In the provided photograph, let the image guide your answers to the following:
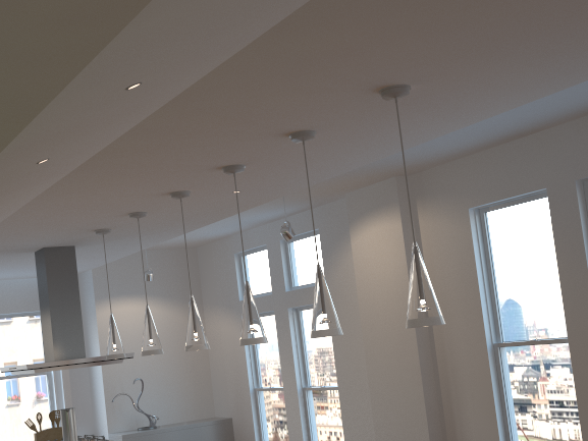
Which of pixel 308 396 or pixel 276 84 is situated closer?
pixel 276 84

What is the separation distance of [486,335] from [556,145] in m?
1.47

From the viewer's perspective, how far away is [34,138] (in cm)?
295

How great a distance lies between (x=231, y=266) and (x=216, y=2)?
7735 mm

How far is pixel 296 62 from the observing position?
3272 millimetres

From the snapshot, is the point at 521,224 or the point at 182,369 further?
the point at 182,369

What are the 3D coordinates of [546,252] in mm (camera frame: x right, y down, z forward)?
(1699, 217, 6222)

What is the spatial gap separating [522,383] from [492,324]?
474 millimetres

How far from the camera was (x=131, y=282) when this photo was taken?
32.9ft

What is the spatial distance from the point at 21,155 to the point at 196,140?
3.85ft

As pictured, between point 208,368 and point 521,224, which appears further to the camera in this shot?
point 208,368

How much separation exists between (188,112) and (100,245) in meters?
4.27

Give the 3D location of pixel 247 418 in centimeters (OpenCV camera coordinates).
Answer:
(-50, 213, 962)

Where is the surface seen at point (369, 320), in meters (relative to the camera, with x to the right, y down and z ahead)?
(0.62, 0.83, 7.51)

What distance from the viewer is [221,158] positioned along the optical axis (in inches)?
187

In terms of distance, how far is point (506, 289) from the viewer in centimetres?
654

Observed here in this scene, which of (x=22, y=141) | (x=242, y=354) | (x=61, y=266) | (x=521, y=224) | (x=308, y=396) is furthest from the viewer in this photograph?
(x=242, y=354)

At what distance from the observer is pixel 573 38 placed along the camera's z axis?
3.43 meters

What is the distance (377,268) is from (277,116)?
3564 mm

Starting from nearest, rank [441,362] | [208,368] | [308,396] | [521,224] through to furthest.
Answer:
[521,224] < [441,362] < [308,396] < [208,368]

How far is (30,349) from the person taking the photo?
32.7 ft

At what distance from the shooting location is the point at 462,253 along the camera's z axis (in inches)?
265

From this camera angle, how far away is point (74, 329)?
7438 millimetres
